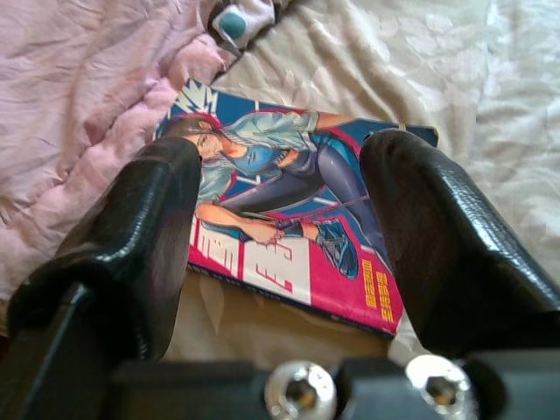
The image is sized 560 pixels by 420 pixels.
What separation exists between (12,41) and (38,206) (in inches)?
6.60

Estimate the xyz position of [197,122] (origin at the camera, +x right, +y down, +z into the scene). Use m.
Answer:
(-0.065, -0.068, 0.283)

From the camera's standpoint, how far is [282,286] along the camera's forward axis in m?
0.213

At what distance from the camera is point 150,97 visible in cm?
29.4

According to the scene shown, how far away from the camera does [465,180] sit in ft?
0.212

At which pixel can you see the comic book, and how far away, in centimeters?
(289, 219), 23.6 centimeters

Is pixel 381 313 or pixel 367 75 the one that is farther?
pixel 367 75

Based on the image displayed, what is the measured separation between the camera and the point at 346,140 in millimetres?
263

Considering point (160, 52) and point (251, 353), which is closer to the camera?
point (251, 353)

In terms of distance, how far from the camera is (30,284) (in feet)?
0.186

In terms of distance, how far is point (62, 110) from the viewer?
0.280 meters

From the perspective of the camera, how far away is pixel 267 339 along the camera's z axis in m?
0.213

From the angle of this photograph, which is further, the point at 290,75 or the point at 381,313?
the point at 290,75

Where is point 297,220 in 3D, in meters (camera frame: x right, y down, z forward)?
(0.013, 0.009, 0.235)

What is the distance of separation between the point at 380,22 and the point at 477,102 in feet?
0.464

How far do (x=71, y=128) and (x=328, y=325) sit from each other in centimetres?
24.1

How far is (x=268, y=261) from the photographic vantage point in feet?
0.729
